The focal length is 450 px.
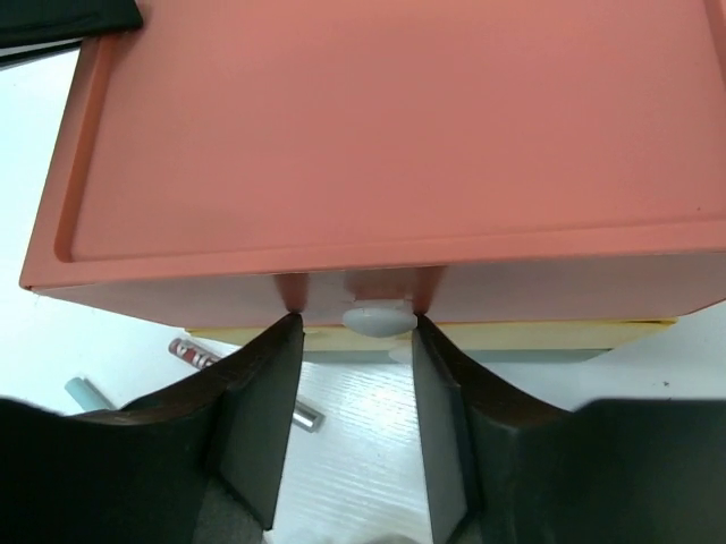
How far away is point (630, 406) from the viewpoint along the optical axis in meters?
0.03

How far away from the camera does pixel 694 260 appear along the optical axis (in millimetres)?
86

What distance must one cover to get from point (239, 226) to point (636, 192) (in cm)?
8.7

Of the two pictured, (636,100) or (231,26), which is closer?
(636,100)

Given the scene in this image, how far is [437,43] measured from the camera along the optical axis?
11.0 centimetres

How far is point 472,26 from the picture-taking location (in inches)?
4.28

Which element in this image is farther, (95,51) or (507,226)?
(95,51)

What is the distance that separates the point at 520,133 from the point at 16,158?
1.807ft

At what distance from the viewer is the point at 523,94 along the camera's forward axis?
0.10m

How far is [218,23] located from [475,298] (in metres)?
0.11

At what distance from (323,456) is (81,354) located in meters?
0.23

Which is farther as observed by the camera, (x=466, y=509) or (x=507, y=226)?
(x=507, y=226)

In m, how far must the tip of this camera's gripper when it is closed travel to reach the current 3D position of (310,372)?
0.18

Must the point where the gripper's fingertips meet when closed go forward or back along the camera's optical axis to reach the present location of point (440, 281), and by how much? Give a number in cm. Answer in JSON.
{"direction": "back", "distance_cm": 4.4}

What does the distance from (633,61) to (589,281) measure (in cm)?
4.9

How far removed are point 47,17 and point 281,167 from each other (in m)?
0.08

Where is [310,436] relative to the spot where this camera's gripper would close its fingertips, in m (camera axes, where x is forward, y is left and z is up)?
(0.156, 0.037, -0.096)

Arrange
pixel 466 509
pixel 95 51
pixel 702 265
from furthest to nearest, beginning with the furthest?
pixel 95 51
pixel 702 265
pixel 466 509

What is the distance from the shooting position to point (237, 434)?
83 millimetres

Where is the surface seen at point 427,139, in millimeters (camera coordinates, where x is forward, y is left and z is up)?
(103, -12, 30)

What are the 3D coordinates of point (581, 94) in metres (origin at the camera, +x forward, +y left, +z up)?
(0.097, -0.046, 0.038)

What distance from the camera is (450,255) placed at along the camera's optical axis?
92 millimetres

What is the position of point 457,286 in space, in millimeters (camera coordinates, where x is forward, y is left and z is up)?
(108, -20, -4)

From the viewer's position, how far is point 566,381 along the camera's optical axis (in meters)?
0.28

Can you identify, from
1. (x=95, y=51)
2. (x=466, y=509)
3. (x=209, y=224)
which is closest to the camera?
(x=466, y=509)

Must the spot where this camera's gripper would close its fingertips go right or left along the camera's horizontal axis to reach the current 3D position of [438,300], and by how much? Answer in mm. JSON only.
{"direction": "right", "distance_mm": 24}

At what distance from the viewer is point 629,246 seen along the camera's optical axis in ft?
0.28
